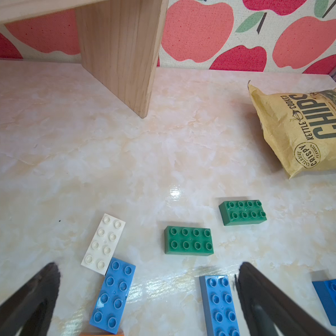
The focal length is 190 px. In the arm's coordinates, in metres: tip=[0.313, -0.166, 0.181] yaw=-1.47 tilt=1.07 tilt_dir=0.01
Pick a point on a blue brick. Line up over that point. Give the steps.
Blue brick: at (112, 295)
Spot straight below the gripper: (129, 286)
Offset right in the image ≈ -0.018 m
Offset up in the image ≈ -0.007 m
Image right, in the arm's axes = (cos(yaw), sin(yaw)) = (cos(-1.47), sin(-1.47)) = (0.101, -0.995)
Image up, in the arm's axes = (-sin(yaw), cos(yaw)) = (0.995, 0.101)
Move = offset right × image right + offset up × image up = -0.018 × (0.101, -0.995) + (-0.007) × (0.995, 0.101) = (-0.009, 0.017) m
New position = tip + move = (0.313, -0.166) + (-0.009, 0.017) = (0.304, -0.149) m
Distance to move = √((-0.009)² + 0.017²) = 0.019 m
Lined up before the move (within 0.02 m)? 0.019 < 0.02, so yes
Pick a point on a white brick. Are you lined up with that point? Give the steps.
White brick: at (104, 245)
Spot straight below the gripper: (129, 286)
Offset right in the image ≈ -0.035 m
Offset up in the image ≈ 0.043 m
Image right, in the arm's axes = (cos(yaw), sin(yaw)) = (cos(-1.47), sin(-1.47)) = (0.101, -0.995)
Image up, in the arm's axes = (-sin(yaw), cos(yaw)) = (0.995, 0.101)
Move = offset right × image right + offset up × image up = -0.035 × (0.101, -0.995) + 0.043 × (0.995, 0.101) = (0.039, 0.039) m
New position = tip + move = (0.313, -0.166) + (0.039, 0.039) = (0.352, -0.127) m
Distance to move = √(0.039² + 0.039²) = 0.055 m
Lined up (within 0.02 m)? 0.055 ≥ 0.02, so no
